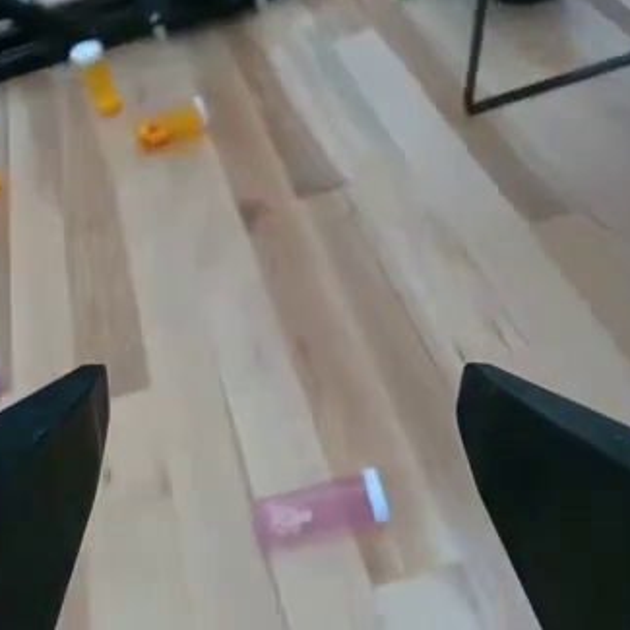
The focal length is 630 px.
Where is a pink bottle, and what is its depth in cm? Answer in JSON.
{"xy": [320, 510], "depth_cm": 31.6}
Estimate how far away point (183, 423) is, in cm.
36.9
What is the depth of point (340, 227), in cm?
43.9
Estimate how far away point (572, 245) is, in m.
0.393
